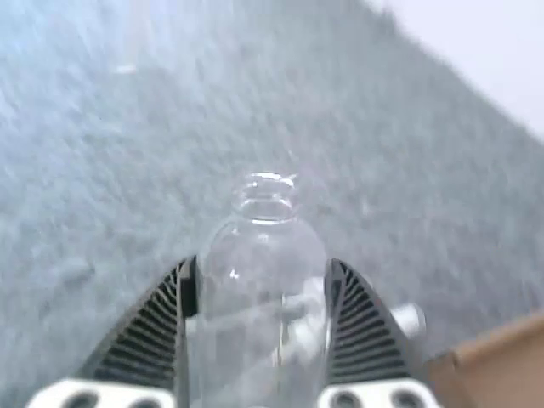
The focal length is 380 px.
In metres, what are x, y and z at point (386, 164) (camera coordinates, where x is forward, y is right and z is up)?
(0.334, 0.093, 0.035)

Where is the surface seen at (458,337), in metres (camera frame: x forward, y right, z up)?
(0.253, 0.118, -0.087)

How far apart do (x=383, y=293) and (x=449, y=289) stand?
0.05 metres

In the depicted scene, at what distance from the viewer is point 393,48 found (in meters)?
0.44

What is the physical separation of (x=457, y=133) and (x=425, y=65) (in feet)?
0.33

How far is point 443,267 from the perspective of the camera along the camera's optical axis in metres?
0.28

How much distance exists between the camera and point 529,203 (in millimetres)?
342

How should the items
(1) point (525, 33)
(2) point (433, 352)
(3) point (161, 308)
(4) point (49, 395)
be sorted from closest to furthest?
(4) point (49, 395) → (3) point (161, 308) → (2) point (433, 352) → (1) point (525, 33)

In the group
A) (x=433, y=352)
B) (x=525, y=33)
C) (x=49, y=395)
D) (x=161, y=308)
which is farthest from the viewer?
(x=525, y=33)

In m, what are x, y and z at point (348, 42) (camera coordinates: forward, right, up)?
(0.431, 0.077, 0.182)

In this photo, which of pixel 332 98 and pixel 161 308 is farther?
pixel 332 98

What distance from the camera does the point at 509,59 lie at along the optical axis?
37.1cm

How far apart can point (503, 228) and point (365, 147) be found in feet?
0.43

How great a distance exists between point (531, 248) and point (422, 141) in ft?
0.42

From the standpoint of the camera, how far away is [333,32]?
438 mm

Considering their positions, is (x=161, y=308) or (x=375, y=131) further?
(x=375, y=131)

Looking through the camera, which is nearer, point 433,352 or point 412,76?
point 433,352

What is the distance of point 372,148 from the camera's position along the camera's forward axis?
0.34m

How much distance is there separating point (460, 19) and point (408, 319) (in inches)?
12.31

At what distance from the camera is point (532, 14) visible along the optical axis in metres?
0.34

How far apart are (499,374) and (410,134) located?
0.21 meters

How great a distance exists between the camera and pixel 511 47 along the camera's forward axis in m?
0.36

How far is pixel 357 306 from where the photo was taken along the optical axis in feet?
0.34
